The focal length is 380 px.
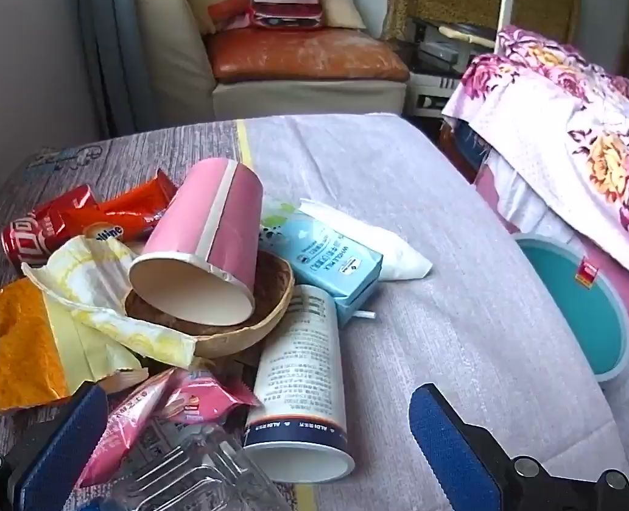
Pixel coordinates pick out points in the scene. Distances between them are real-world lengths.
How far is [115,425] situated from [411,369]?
0.185 meters

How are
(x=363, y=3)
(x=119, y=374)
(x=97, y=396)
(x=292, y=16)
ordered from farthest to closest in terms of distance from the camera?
(x=363, y=3) → (x=292, y=16) → (x=119, y=374) → (x=97, y=396)

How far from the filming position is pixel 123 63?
0.845m

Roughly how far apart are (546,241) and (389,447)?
16.38 inches

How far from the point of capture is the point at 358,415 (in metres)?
0.214

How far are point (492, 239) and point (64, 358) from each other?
0.365 metres

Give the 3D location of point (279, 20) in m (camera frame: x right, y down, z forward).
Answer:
(-0.090, -0.848, 1.154)

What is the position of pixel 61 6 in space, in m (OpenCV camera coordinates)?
(-0.614, -0.680, 0.648)

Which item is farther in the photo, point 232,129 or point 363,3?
point 363,3

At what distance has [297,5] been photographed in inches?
45.10

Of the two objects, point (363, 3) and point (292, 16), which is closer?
point (292, 16)

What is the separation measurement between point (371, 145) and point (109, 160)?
324 millimetres

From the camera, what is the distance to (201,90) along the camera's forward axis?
1007mm

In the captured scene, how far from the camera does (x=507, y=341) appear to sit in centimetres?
26.0

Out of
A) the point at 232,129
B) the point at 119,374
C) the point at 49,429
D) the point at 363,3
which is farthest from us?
the point at 363,3

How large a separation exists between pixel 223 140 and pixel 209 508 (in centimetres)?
40.4

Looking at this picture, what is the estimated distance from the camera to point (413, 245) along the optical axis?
32.4 centimetres

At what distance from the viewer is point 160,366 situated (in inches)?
7.23

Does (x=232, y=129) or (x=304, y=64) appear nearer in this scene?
(x=232, y=129)

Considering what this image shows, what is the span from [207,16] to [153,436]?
54.74 inches

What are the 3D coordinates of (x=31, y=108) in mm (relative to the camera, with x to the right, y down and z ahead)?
(-560, -323, 562)

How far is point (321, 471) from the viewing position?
170 mm

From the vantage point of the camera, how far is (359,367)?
23.9cm
